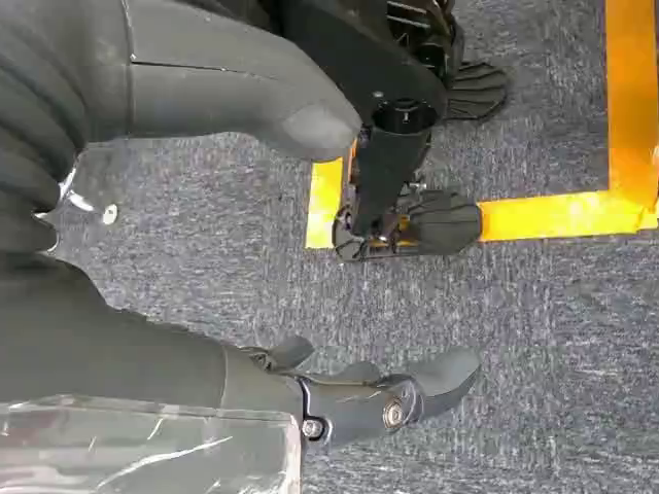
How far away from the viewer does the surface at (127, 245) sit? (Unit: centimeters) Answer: I'd estimate 101.1 cm.
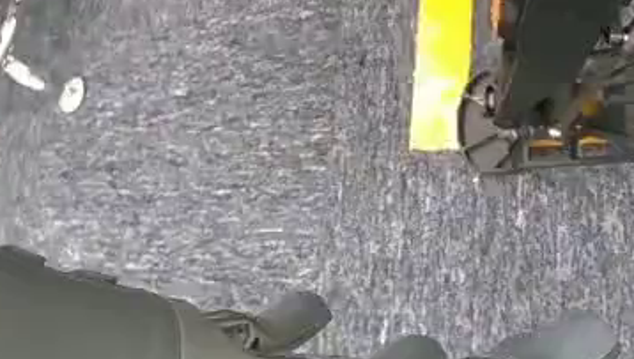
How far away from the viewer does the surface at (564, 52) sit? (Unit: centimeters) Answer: I'd estimate 44.2 cm.
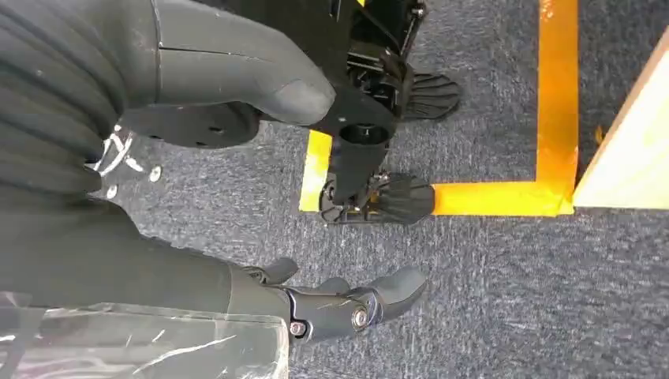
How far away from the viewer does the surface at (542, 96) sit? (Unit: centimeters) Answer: I'd estimate 62.3 cm.
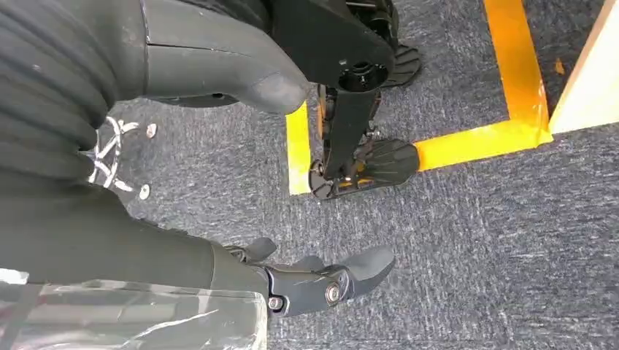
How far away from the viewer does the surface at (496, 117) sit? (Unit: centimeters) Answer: I'd estimate 59.2 cm.
